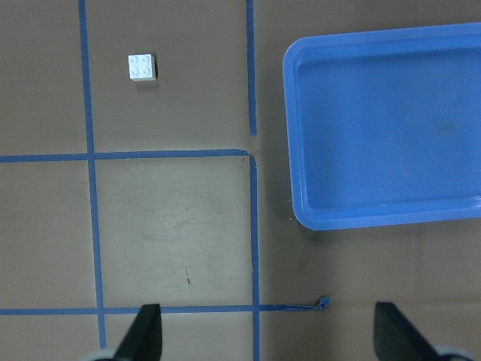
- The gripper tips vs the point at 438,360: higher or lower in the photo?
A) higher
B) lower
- A
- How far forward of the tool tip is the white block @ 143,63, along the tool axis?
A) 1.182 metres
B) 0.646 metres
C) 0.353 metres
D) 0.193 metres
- C
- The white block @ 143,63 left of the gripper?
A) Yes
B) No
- A
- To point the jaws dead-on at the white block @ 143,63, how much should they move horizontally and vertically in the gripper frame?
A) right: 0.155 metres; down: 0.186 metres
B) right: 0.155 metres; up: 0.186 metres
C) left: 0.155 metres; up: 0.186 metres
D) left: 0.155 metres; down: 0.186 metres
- C
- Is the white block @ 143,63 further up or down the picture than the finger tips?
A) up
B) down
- A
